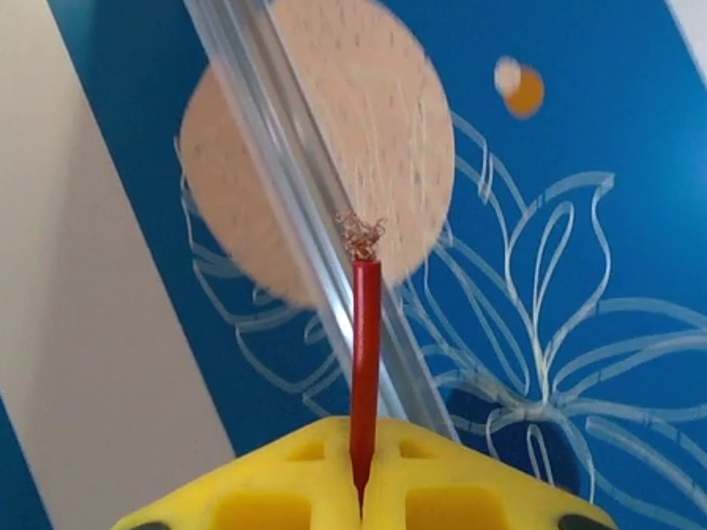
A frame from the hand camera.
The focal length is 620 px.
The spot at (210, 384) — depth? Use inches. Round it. 16 inches
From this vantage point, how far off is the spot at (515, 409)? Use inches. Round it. 16 inches
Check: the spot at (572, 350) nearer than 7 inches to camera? no
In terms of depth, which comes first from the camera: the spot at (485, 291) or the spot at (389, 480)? the spot at (389, 480)
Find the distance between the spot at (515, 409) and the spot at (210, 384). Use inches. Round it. 8 inches
